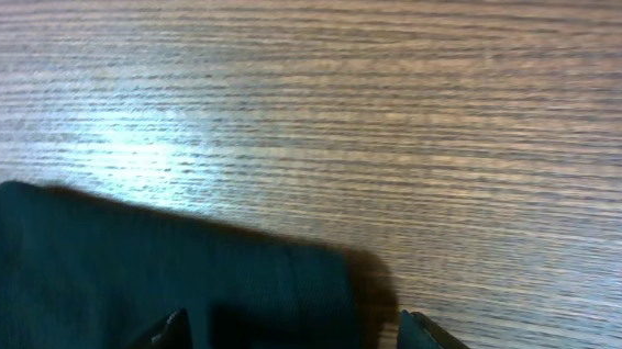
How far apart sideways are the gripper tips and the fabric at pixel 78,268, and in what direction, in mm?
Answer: My estimate is 77 millimetres to the left.
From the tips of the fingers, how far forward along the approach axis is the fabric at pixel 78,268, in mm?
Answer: It's 28 millimetres.
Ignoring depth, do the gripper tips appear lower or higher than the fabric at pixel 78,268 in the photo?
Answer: The gripper tips are lower in the photo.
